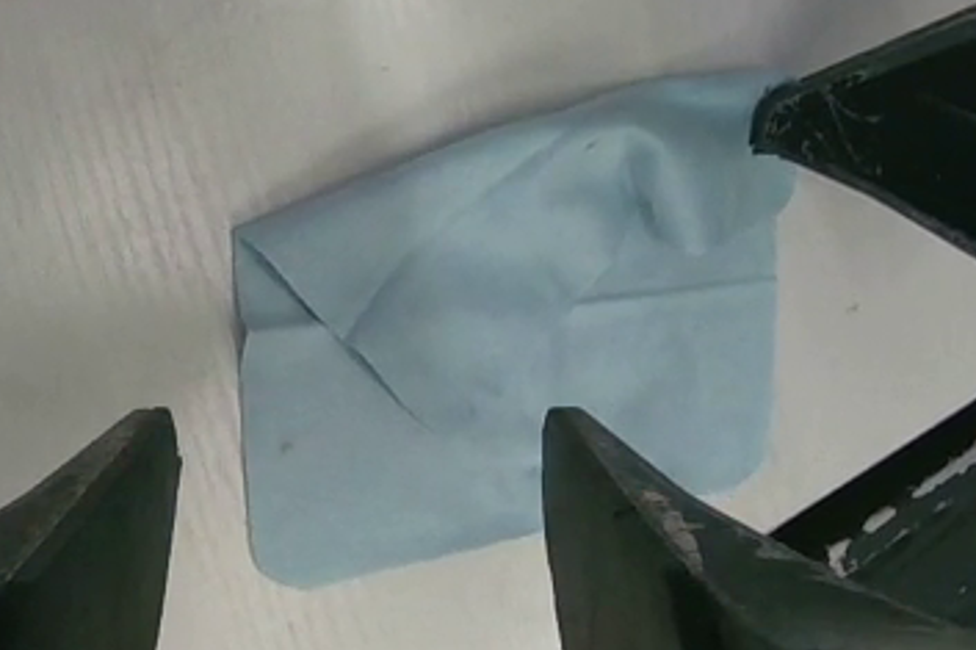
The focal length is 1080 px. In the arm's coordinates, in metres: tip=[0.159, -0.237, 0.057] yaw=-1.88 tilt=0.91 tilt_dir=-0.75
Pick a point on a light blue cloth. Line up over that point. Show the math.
Light blue cloth: at (570, 255)
Going straight down, the gripper lands at: (222, 382)
Error right in the image ~ 0.076 m
Error up in the image ~ 0.020 m
Image right, in the arm's axes = (cos(yaw), sin(yaw)) = (cos(-1.88), sin(-1.88)) = (-0.304, -0.953)
Image up, in the arm's axes = (-sin(yaw), cos(yaw)) = (0.953, -0.304)
Move = error right * image right + error up * image up = 0.076 * (-0.304, -0.953) + 0.020 * (0.953, -0.304) = (-0.004, -0.079) m
New position = tip + move = (0.159, -0.237) + (-0.004, -0.079) = (0.155, -0.316) m
Distance to move = sqrt((-0.004)**2 + (-0.079)**2) = 0.079 m
Already lined up (within 0.02 m)? 0.079 >= 0.02, so no
